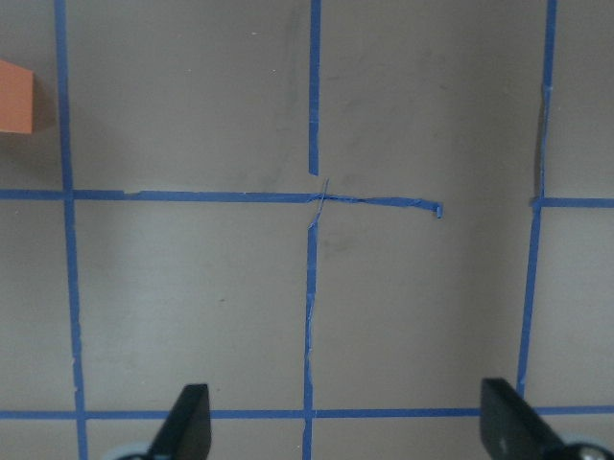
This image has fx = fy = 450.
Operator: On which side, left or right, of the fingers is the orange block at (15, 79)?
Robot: left
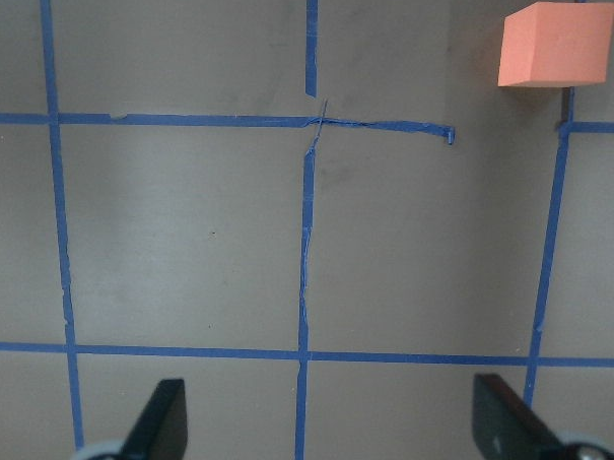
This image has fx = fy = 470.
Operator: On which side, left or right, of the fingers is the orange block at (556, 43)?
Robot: right
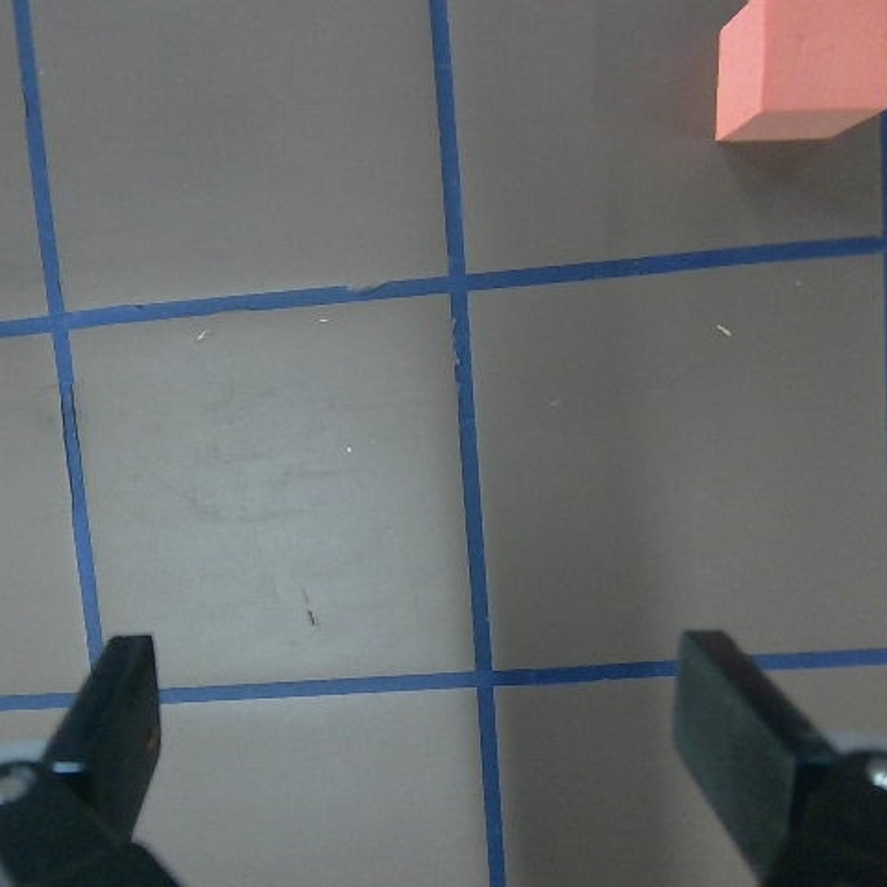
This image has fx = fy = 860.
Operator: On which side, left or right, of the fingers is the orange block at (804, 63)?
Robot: right
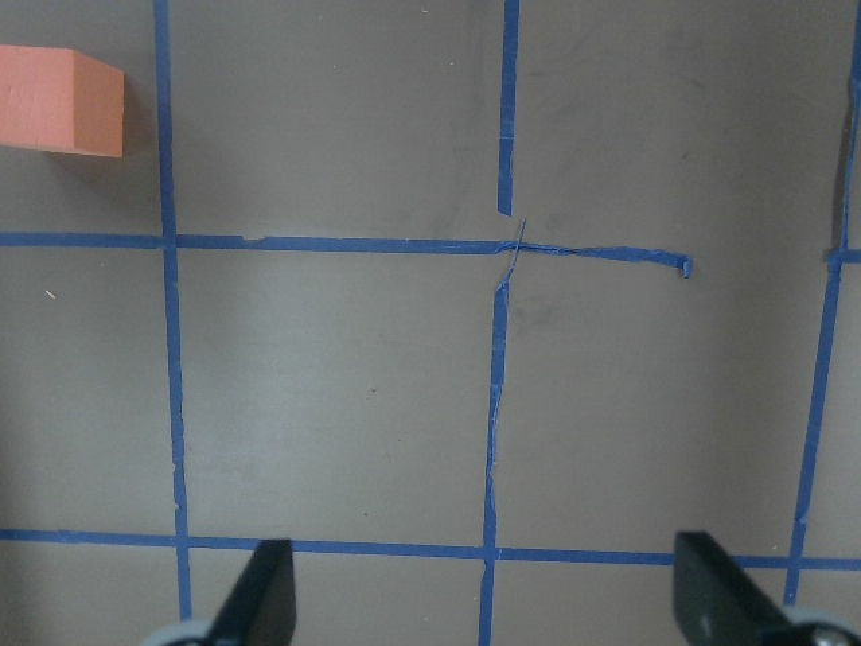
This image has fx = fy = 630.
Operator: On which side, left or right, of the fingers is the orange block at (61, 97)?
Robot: left
